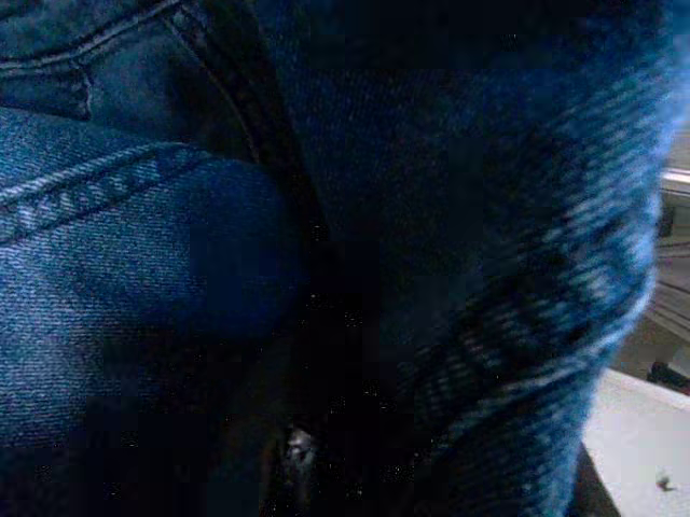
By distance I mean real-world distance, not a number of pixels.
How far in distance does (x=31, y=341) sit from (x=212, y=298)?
30 mm

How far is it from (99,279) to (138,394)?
0.02 meters

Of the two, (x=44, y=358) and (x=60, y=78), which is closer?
(x=44, y=358)

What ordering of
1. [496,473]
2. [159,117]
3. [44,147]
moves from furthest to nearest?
1. [159,117]
2. [44,147]
3. [496,473]

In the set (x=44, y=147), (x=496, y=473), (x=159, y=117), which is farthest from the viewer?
(x=159, y=117)

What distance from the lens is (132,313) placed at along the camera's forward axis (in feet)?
0.25

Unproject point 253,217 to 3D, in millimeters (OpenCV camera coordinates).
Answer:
(-16, -7, 82)

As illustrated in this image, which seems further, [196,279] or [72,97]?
[72,97]

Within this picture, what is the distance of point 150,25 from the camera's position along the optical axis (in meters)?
0.10

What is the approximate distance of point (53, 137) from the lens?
78 mm

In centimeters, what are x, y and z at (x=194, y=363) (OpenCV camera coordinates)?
(-2.6, 1.9, 7.8)

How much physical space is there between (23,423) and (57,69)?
3.39 inches

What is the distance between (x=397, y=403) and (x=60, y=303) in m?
0.06

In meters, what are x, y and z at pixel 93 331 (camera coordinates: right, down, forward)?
(-0.042, 0.013, 0.074)

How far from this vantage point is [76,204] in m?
0.07

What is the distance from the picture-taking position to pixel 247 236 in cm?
8.0

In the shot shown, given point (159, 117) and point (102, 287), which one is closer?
point (102, 287)

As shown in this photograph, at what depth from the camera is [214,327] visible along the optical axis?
78mm

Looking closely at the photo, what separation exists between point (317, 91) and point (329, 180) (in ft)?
0.04

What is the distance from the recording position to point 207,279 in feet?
0.25

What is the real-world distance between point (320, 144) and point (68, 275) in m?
0.05

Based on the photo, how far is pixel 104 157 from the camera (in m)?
0.08

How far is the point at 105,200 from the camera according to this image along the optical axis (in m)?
0.07
